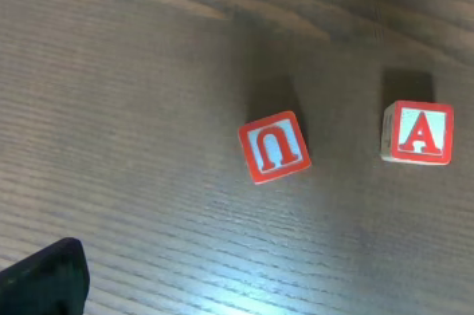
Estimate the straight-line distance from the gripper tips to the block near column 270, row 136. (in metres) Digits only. 0.125
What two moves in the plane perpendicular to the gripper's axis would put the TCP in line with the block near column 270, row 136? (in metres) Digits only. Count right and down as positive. (-0.009, 0.035)
